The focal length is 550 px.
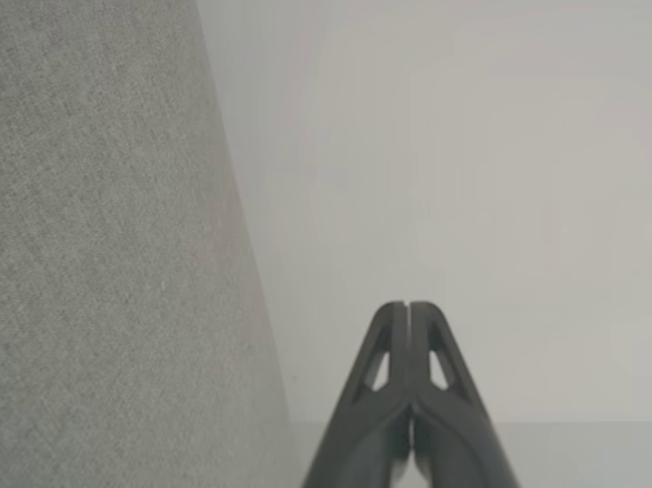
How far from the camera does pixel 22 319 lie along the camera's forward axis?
183 mm

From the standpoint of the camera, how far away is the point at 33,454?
187 mm

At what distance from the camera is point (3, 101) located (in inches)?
6.99

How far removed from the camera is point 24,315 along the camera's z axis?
0.184 metres

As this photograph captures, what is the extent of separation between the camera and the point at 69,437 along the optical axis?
20.3 centimetres

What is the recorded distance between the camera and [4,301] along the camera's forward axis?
0.580 ft

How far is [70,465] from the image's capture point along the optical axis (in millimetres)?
203
